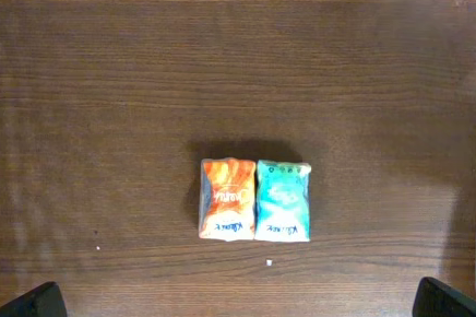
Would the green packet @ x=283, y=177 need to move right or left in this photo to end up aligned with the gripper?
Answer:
left
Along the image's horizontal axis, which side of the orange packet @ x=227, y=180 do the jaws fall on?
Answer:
right
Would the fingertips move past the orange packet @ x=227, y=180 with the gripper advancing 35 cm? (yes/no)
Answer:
yes
